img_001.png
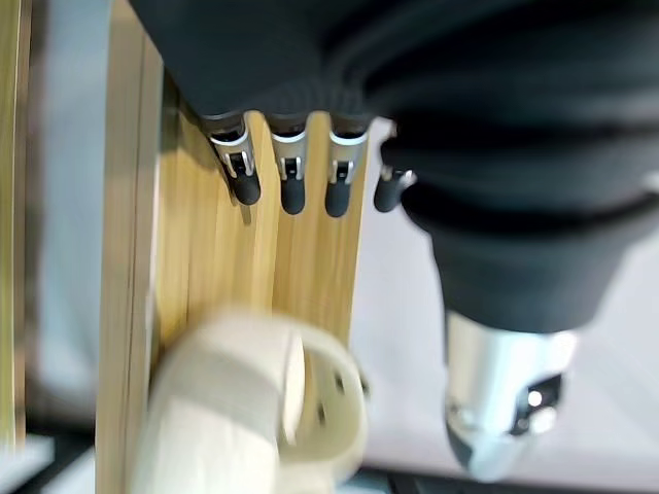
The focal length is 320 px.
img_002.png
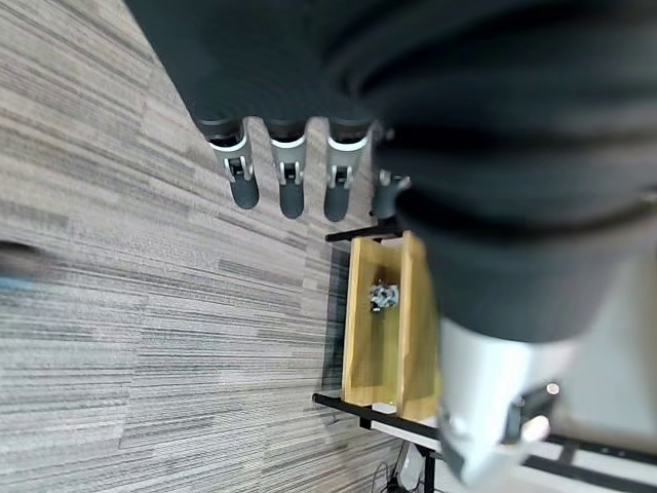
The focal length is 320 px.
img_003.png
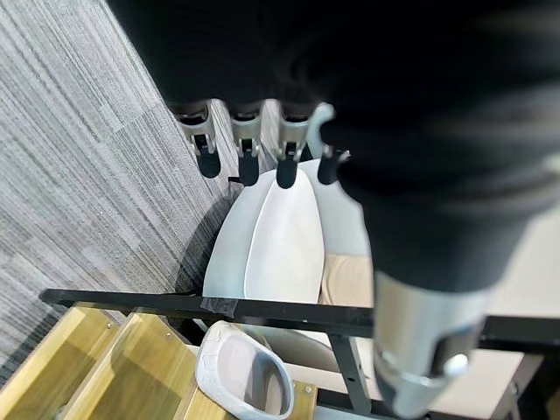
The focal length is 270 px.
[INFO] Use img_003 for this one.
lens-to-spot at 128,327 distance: 45.3 cm
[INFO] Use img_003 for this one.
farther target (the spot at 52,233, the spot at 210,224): the spot at 210,224
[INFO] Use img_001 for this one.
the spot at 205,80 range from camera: 7.7 cm
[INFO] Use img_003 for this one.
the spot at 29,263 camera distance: 55.5 cm
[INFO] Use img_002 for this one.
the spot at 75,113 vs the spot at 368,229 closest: the spot at 75,113
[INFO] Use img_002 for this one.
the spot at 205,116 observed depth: 8.4 cm
